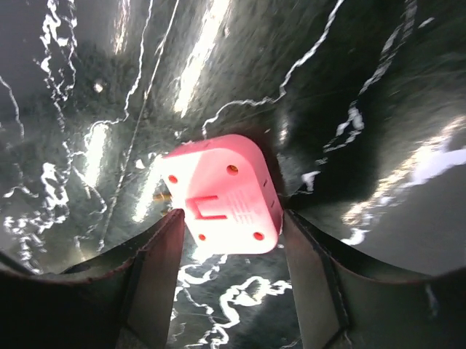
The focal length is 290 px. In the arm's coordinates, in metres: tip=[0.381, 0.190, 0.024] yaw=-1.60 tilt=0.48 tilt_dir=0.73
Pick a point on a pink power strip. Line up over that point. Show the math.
Pink power strip: at (217, 178)
Going straight down, the gripper lands at: (232, 214)
Error right in the image ≈ -0.004 m
Error up in the image ≈ 0.025 m
Image right, in the arm's axes = (cos(yaw), sin(yaw)) = (cos(-1.60), sin(-1.60)) = (-0.029, -1.000)
Image up, in the arm's axes = (-sin(yaw), cos(yaw)) = (1.000, -0.029)
Move = error right × image right + error up × image up = -0.004 × (-0.029, -1.000) + 0.025 × (1.000, -0.029) = (0.025, 0.003) m
New position = tip + move = (0.381, 0.190) + (0.025, 0.003) = (0.406, 0.193) m
Distance to move = √(0.025² + 0.003²) = 0.025 m
Lined up already (within 0.02 m)? 0.025 ≥ 0.02, so no
